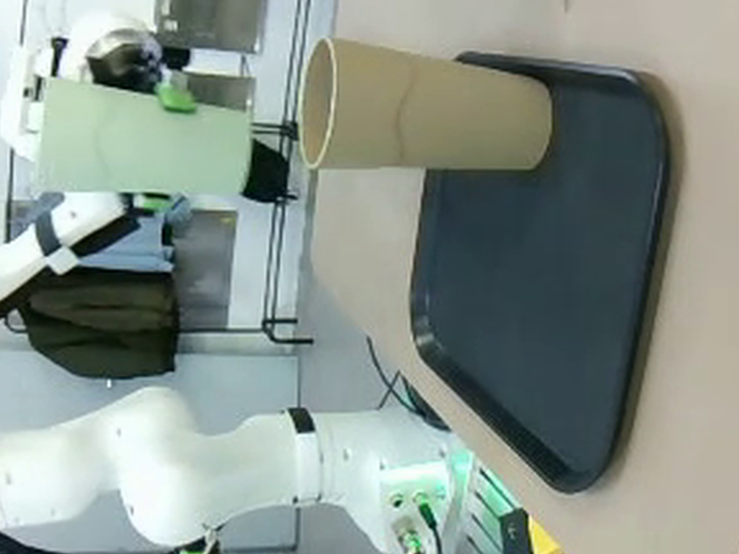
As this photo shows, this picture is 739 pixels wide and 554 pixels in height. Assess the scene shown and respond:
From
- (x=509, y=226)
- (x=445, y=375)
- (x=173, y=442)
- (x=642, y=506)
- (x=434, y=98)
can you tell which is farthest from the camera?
(x=173, y=442)

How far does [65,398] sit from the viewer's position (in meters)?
4.38

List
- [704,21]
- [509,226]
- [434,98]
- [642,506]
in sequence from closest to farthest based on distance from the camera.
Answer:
[704,21]
[642,506]
[434,98]
[509,226]

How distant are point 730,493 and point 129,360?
13.054ft

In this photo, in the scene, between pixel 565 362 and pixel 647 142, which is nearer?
pixel 647 142

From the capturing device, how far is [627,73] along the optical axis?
0.51m

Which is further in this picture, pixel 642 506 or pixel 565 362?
pixel 565 362

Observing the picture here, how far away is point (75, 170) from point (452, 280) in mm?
316

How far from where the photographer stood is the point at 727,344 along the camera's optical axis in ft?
1.45

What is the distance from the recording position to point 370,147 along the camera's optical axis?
1.900ft

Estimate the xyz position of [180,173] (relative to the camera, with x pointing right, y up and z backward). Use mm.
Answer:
(-146, 80, -706)

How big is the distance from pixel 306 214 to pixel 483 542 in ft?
11.64

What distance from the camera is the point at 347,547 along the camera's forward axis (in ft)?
13.41

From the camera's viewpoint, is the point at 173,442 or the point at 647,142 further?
the point at 173,442

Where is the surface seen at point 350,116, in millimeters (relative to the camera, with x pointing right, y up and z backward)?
(-13, 97, -561)

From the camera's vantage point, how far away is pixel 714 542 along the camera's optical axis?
440 millimetres

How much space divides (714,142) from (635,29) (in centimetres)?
10.9

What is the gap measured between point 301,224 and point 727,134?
419.9 centimetres

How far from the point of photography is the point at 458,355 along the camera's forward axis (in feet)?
2.48

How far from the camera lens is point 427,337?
801mm

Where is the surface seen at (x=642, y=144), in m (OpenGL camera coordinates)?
(0.155, 0.077, -0.512)

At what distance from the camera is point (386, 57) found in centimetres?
57.6

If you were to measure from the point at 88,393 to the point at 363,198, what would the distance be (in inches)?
145.64
